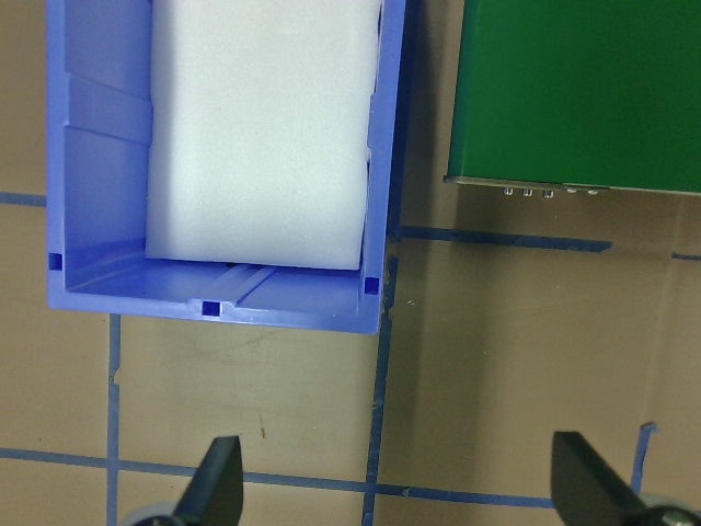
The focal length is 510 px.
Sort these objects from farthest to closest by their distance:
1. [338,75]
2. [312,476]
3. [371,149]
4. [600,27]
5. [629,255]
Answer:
[312,476], [629,255], [338,75], [600,27], [371,149]

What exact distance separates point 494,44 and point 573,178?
104 mm

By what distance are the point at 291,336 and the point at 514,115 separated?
0.251 metres

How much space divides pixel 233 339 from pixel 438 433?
19.9cm

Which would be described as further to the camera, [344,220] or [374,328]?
[344,220]

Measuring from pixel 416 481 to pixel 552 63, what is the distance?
359mm

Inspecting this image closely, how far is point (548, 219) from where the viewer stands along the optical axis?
1.371ft

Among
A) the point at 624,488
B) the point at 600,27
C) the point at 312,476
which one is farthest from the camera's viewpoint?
the point at 312,476

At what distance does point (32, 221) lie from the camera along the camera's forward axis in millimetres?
437

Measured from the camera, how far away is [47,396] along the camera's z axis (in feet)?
1.508

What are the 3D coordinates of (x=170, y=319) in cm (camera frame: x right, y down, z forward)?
(-16.2, 4.9, 44.4)

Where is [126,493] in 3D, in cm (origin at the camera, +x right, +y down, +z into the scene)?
(-21.3, 21.4, 47.1)

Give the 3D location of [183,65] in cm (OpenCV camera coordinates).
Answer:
(-12.8, -14.8, 37.9)

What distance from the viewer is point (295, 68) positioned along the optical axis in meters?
0.377

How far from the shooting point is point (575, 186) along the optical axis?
34.8cm

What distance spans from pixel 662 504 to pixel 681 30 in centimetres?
39.2

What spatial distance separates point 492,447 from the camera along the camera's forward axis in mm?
449

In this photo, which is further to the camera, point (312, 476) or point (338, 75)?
point (312, 476)

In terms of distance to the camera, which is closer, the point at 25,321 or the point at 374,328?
the point at 374,328

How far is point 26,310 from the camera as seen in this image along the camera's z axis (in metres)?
0.449

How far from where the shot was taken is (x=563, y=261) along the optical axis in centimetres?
42.2

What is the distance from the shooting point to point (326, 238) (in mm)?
392

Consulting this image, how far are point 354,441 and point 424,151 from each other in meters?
0.260
